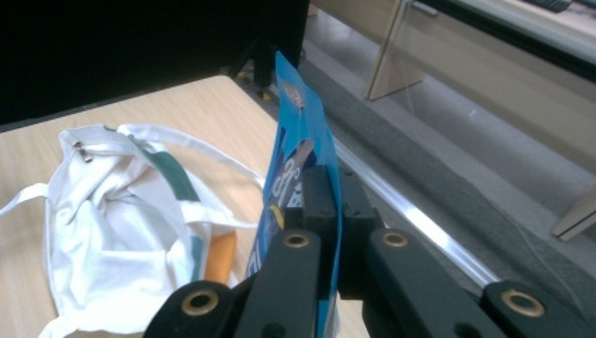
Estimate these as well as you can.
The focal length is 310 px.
From the lens, point x=253, y=71 is about 182 cm away.
Between point x=40, y=210 and point x=457, y=244, the one more in the foreground is point x=40, y=210.
The camera depth at point x=227, y=235 is 41 cm.
In the real scene, point x=40, y=210 and point x=253, y=71 are separated by 151 cm, point to point.
Point x=454, y=59 appears at a camera distance of 149 cm.
